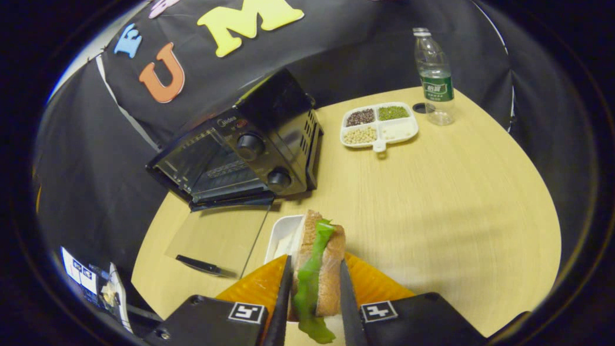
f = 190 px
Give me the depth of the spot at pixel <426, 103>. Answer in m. 0.275 meters
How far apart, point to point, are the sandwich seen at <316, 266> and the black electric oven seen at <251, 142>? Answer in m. 0.179 meters
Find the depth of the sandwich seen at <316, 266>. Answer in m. 0.111 meters
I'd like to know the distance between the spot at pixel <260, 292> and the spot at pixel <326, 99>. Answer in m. 0.591 meters
